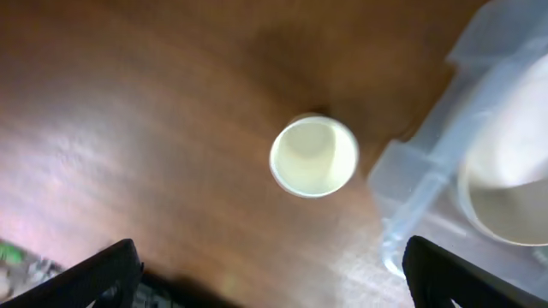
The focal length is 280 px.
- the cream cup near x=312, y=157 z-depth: 330 mm
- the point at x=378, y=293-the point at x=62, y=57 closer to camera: The point at x=62, y=57
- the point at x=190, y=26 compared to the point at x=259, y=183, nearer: The point at x=190, y=26
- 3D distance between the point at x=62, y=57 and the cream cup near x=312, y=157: 316 mm
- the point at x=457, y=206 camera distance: 346 mm
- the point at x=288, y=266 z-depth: 391 mm
